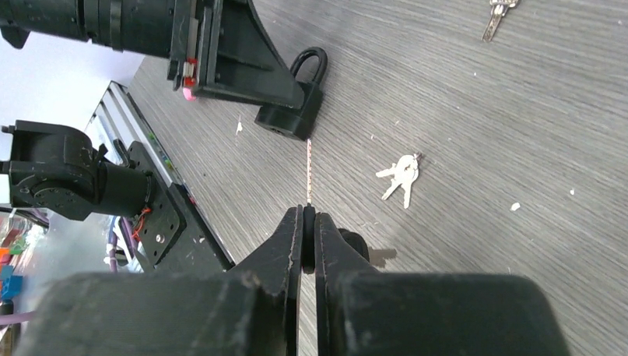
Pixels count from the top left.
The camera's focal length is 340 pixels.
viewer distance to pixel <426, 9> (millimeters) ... 270
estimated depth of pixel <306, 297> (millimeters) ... 271
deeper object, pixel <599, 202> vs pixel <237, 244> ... pixel <237, 244>
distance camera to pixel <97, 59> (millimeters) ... 603
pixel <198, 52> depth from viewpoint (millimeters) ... 242
